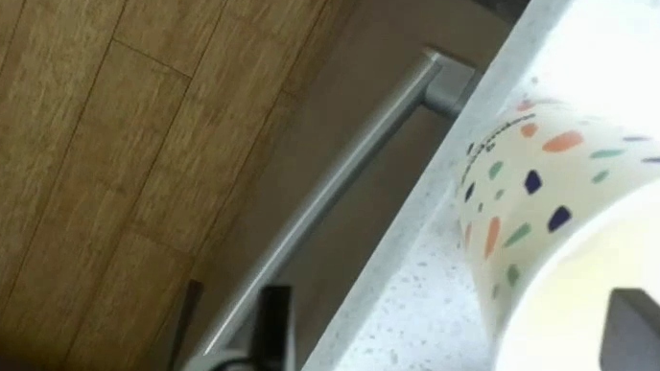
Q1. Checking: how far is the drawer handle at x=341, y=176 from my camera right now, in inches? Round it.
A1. Around 13 in.

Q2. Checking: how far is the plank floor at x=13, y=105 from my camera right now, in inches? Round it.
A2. Around 45 in.

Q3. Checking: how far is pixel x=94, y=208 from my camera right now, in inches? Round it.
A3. Around 48 in.

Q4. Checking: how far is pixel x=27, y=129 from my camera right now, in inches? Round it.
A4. Around 46 in.

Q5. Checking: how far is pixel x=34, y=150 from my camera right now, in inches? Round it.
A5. Around 46 in.

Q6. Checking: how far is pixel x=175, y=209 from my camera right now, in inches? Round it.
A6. Around 48 in.

